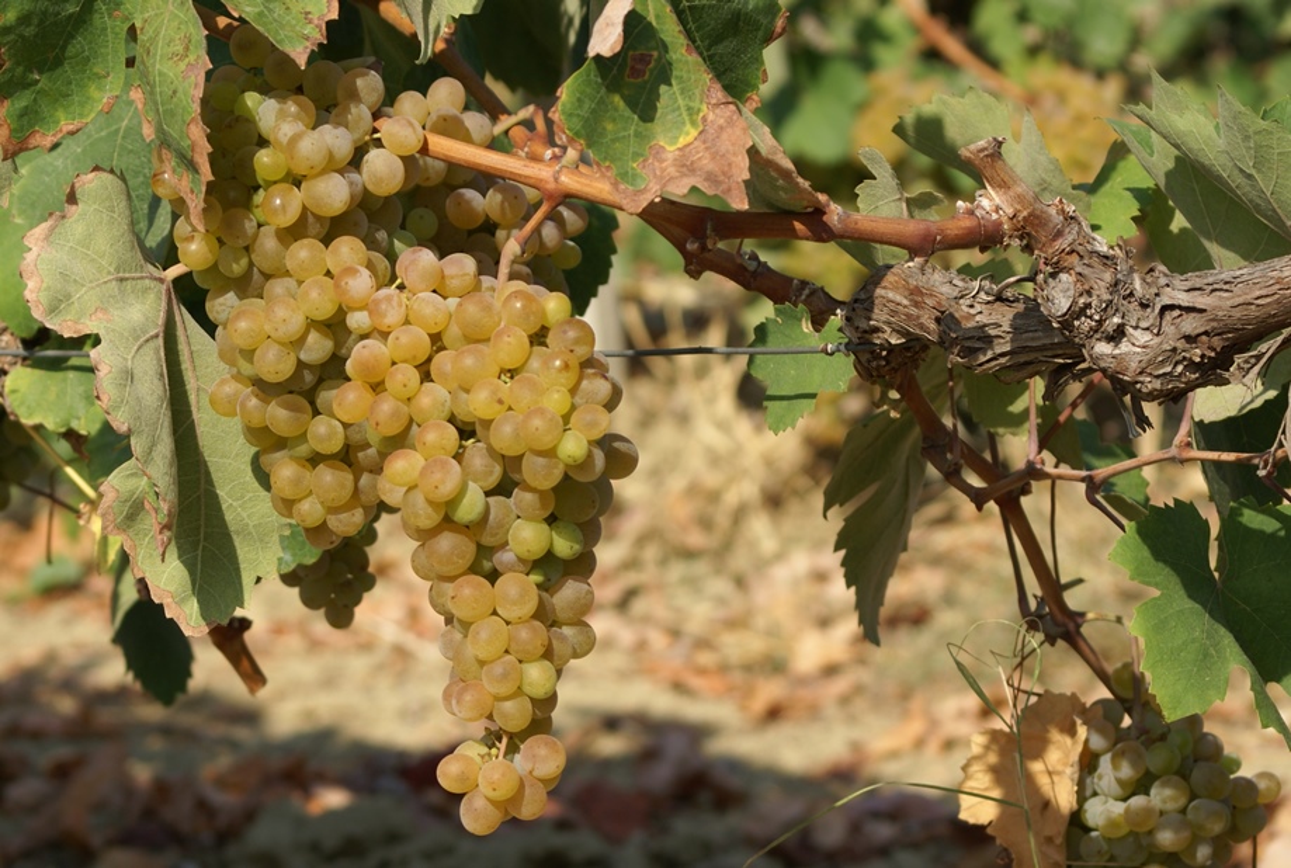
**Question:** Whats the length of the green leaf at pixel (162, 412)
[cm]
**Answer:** 15.4 cm.

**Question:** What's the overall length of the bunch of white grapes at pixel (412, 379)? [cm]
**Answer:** 26.2 cm.

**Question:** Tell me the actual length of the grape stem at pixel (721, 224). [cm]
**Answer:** 21.8 cm.

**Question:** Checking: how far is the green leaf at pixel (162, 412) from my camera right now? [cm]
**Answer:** 68.1 cm.

